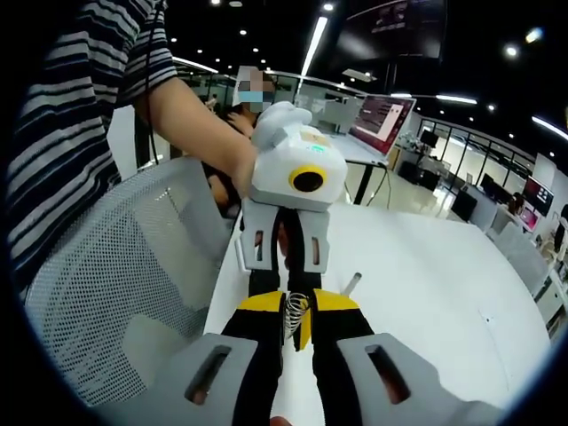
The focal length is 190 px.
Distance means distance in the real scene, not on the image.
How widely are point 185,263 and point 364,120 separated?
0.799 metres

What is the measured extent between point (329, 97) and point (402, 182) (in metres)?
3.032

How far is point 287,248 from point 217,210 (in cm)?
20.3

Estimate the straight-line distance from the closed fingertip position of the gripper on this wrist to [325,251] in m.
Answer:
0.050

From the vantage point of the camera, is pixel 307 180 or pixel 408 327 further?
pixel 408 327

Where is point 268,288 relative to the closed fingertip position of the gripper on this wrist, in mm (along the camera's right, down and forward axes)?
(-22, -1, 10)

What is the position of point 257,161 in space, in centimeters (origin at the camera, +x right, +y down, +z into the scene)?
(-2.7, -3.9, 14.4)

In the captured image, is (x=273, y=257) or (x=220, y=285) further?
(x=220, y=285)

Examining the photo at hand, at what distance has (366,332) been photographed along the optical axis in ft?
0.206

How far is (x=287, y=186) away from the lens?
139 millimetres

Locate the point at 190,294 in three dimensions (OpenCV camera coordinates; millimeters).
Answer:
(-146, 121, 221)

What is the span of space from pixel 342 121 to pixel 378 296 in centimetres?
523.8

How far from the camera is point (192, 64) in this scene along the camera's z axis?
10.847ft

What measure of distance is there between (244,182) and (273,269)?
9.7cm

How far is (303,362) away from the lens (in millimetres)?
174

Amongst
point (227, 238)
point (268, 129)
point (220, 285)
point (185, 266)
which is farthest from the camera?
point (227, 238)

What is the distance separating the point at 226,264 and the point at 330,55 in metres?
4.917

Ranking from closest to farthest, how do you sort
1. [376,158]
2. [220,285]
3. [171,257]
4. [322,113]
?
1. [171,257]
2. [220,285]
3. [376,158]
4. [322,113]

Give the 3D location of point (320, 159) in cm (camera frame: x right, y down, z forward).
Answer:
(1.9, -3.4, 12.2)

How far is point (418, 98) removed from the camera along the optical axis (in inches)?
147.03

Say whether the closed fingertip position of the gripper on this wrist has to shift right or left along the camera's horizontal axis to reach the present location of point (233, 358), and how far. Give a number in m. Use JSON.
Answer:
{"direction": "left", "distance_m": 0.024}

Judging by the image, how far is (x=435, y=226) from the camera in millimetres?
577

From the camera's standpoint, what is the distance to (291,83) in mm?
4470

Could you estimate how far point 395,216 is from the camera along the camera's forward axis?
0.583m

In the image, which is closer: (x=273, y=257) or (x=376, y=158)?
(x=273, y=257)

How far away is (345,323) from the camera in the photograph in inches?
2.78

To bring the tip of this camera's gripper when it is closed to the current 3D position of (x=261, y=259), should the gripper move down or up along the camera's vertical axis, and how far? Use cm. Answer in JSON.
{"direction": "up", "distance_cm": 2.2}
